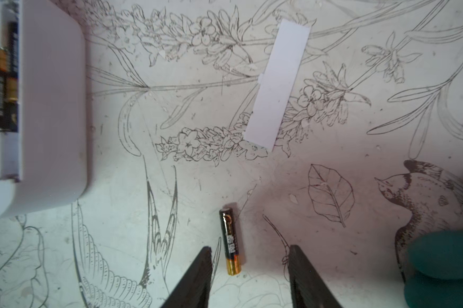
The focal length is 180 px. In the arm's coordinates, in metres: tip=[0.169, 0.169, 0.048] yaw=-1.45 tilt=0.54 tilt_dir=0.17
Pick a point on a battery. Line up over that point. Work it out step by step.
Battery: at (231, 242)
Where the gripper would land: (252, 230)
Offset right in the picture ~ -0.015 m
Offset up in the picture ~ -0.005 m
Picture right, in the arm's axes = (cos(yaw), sin(yaw)) = (cos(-1.45), sin(-1.45)) = (0.121, -0.993)
Picture up, in the arm's axes = (-sin(yaw), cos(yaw)) = (0.993, 0.121)
Move = offset right * picture right + offset up * picture up = -0.015 * (0.121, -0.993) + (-0.005) * (0.993, 0.121) = (-0.007, 0.014) m
Target = tip + move = (0.169, 0.169) + (-0.007, 0.014) = (0.162, 0.183) m
Length of the move = sqrt((-0.007)**2 + 0.014**2) = 0.016 m
Lined up to begin with (within 0.02 m)? 0.016 < 0.02, so yes
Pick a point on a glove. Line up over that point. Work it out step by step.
Glove: at (454, 261)
Where the gripper would land: (252, 230)
Offset right in the picture ~ 0.133 m
Offset up in the picture ~ -0.011 m
Picture right, in the arm's axes = (cos(yaw), sin(yaw)) = (cos(-1.45), sin(-1.45)) = (0.121, -0.993)
Picture up, in the arm's axes = (-sin(yaw), cos(yaw)) = (0.993, 0.121)
Move = offset right * picture right + offset up * picture up = 0.133 * (0.121, -0.993) + (-0.011) * (0.993, 0.121) = (0.005, -0.133) m
Target = tip + move = (0.169, 0.169) + (0.005, -0.133) = (0.174, 0.036) m
Length of the move = sqrt(0.005**2 + (-0.133)**2) = 0.133 m
Lined up to begin with (within 0.02 m)? 0.133 >= 0.02, so no
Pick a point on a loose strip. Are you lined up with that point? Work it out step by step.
Loose strip: at (277, 85)
Where the gripper would land: (252, 230)
Offset right in the picture ~ 0.019 m
Offset up in the picture ~ 0.105 m
Picture right, in the arm's axes = (cos(yaw), sin(yaw)) = (cos(-1.45), sin(-1.45)) = (0.121, -0.993)
Picture up, in the arm's axes = (-sin(yaw), cos(yaw)) = (0.993, 0.121)
Move = offset right * picture right + offset up * picture up = 0.019 * (0.121, -0.993) + 0.105 * (0.993, 0.121) = (0.107, -0.006) m
Target = tip + move = (0.169, 0.169) + (0.107, -0.006) = (0.276, 0.163) m
Length of the move = sqrt(0.107**2 + (-0.006)**2) = 0.107 m
Lined up (within 0.02 m)? 0.107 >= 0.02, so no
